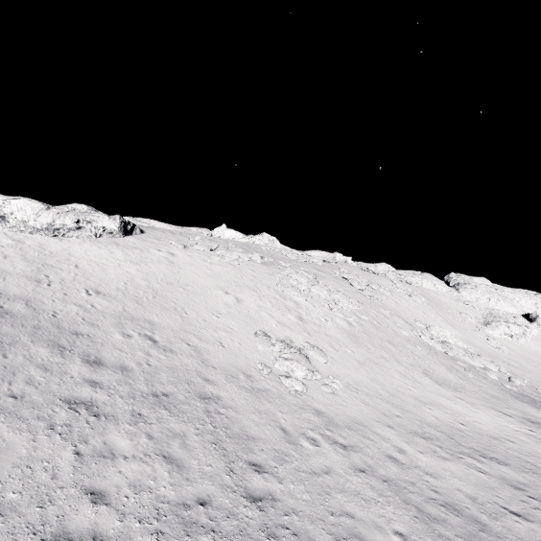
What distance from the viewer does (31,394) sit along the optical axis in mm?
9016

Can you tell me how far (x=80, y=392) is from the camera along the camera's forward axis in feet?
32.1

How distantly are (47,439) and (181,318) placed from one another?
9.58 meters

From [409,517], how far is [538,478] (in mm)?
8589

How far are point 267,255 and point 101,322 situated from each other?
23526 millimetres

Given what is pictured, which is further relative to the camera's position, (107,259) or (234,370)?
(107,259)

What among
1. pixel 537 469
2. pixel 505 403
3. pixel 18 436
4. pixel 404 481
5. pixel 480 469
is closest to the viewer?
pixel 18 436

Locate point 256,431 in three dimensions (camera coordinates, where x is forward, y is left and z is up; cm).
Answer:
(1072, 46, -547)

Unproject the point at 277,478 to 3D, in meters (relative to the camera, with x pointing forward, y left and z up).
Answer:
(9.00, -0.22, -5.90)

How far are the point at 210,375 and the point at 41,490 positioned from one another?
684cm

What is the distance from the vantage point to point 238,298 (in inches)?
874

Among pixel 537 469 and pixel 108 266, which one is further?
pixel 108 266

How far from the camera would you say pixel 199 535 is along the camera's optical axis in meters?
6.76

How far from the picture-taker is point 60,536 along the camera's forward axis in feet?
19.5

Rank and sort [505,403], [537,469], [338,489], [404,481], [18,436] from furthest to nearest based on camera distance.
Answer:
1. [505,403]
2. [537,469]
3. [404,481]
4. [338,489]
5. [18,436]

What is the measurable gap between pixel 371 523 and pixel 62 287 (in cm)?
1674

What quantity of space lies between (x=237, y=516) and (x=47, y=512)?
3878 mm

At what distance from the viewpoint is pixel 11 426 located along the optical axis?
7800mm

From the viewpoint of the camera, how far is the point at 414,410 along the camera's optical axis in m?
16.1

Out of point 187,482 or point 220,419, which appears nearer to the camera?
point 187,482

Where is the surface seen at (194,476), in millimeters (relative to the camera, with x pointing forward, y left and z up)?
(8188, 1944, -5278)

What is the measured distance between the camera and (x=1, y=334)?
1115cm

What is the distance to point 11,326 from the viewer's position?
11777mm
